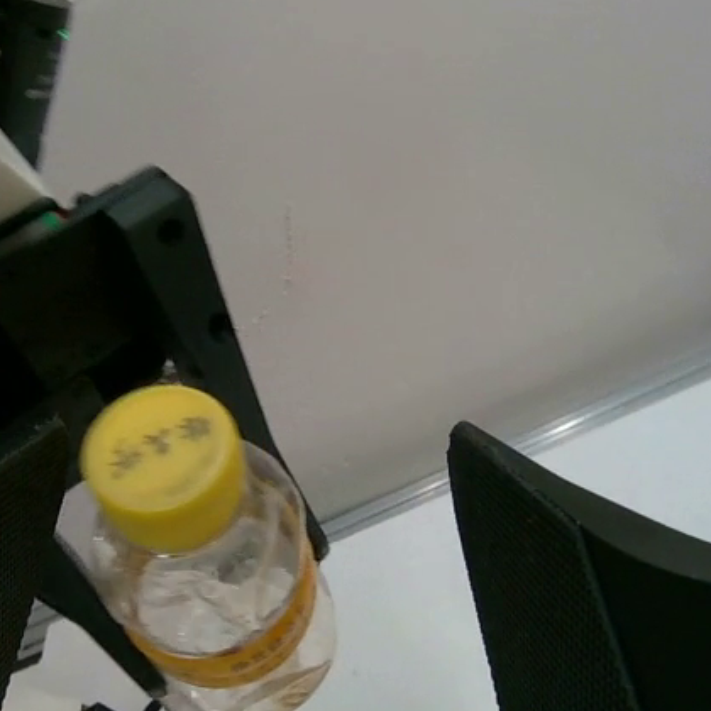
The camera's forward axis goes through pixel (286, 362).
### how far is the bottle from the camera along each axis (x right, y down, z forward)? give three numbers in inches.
(-0.7, 1.8, 5.7)

